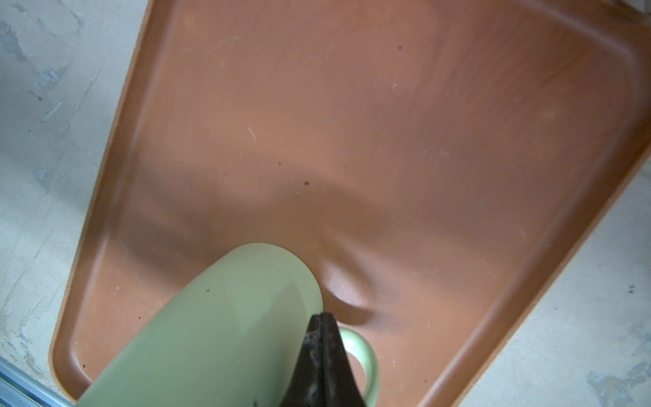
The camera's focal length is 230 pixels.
Looking at the point at [478, 347] and the point at [521, 57], the one further back is the point at [478, 347].
In the comparison between the point at [347, 47] and the point at [181, 248], the closer to the camera is the point at [347, 47].
Measured point to point, the point at [522, 282] and the point at [347, 47] are 16.3 centimeters apart.
The camera's distance to the point at [461, 68] comes out to 12.4 centimeters.
The camera is separated from the point at [522, 282] by 13.4 centimeters.
From the lens, the point at [322, 231] is about 14.8 centimeters away.
